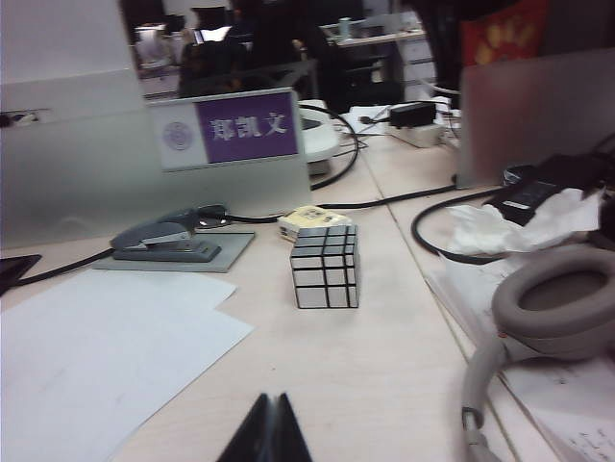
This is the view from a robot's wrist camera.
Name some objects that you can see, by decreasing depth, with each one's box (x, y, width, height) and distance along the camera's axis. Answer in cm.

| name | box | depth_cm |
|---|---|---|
| white paper sheet | [342, 106, 48, 29] | 112.3 |
| black power adapter | [389, 102, 47, 27] | 84.5 |
| black cable | [199, 212, 84, 12] | 59.6 |
| red bag | [460, 0, 89, 65] | 57.6 |
| black electronic device | [0, 254, 41, 41] | 55.0 |
| gray flat plate | [91, 232, 164, 40] | 54.2 |
| gray stapler | [111, 209, 110, 54] | 51.6 |
| black electronic device | [485, 155, 121, 70] | 50.7 |
| crumpled white tissue | [448, 189, 154, 65] | 46.6 |
| black cable | [410, 188, 92, 77] | 44.9 |
| white paper sheet | [2, 270, 250, 192] | 38.6 |
| silver puzzle cube | [290, 225, 69, 83] | 38.2 |
| gray headphones | [462, 247, 153, 215] | 29.6 |
| white paper sheet | [428, 252, 187, 210] | 27.6 |

